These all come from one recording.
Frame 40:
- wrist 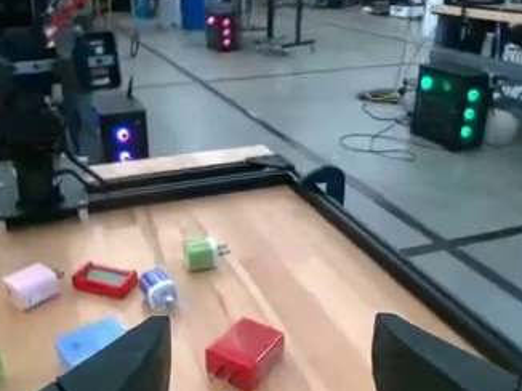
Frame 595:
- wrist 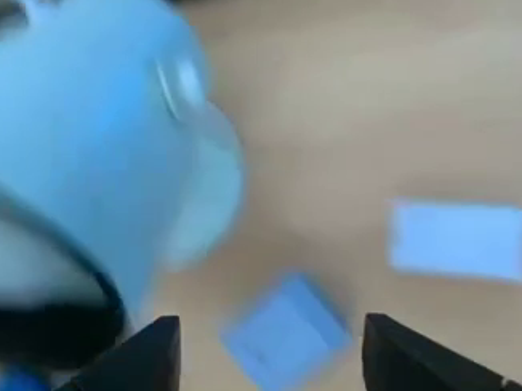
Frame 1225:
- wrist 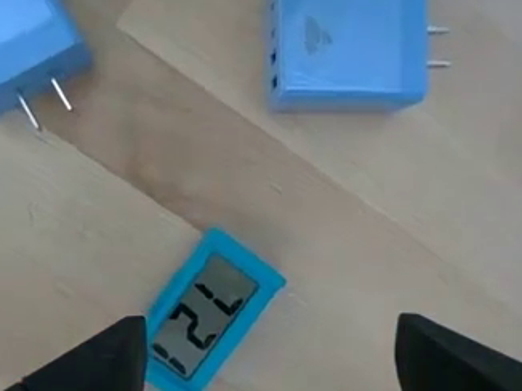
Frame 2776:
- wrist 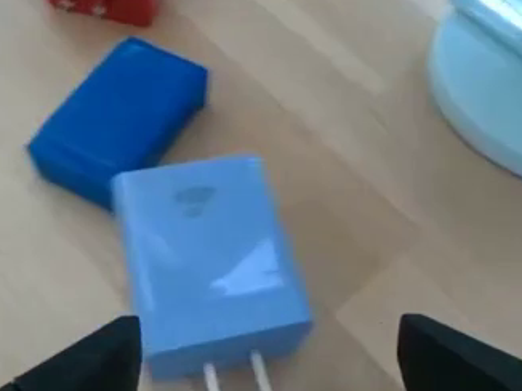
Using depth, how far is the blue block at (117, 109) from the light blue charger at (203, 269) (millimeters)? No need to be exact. That's roughly 71 millimetres.
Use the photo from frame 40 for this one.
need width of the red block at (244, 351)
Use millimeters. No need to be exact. I'd put it at 62 millimetres.
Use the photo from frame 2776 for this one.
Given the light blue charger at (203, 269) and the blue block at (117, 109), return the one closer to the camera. It's the light blue charger.
